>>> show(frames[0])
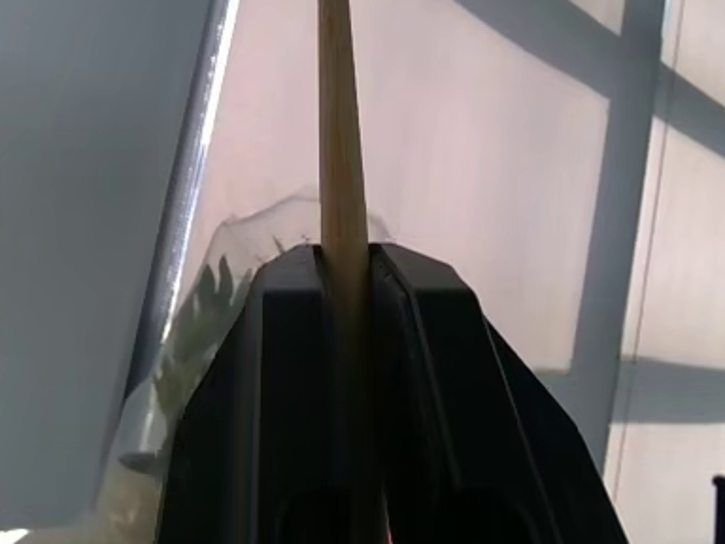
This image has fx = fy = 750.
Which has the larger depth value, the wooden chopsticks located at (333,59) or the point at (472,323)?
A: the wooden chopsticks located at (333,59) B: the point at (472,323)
A
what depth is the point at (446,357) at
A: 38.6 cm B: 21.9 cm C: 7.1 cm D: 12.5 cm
C
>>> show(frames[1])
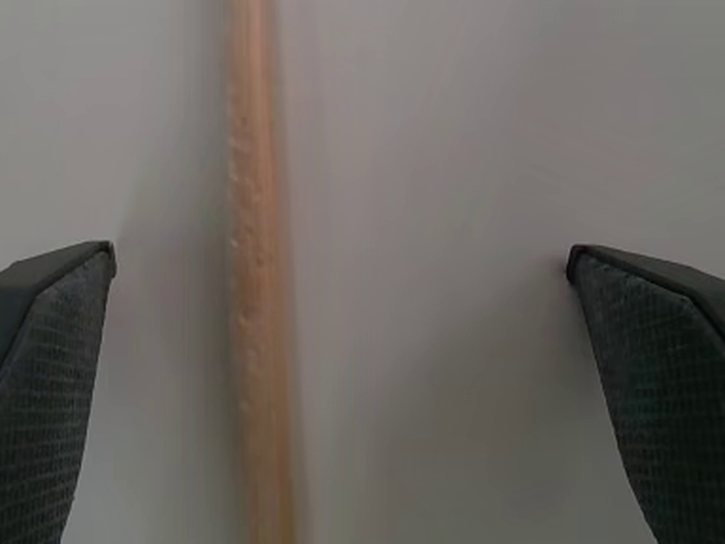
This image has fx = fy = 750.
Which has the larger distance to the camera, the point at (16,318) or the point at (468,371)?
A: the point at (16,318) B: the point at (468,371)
B
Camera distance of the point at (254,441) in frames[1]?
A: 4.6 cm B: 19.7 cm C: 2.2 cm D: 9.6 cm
D
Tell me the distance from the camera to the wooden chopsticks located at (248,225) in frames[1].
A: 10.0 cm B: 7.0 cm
A
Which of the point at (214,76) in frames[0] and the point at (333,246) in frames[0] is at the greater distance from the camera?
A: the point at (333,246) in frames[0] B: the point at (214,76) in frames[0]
B
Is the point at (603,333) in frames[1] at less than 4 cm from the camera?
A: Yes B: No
B
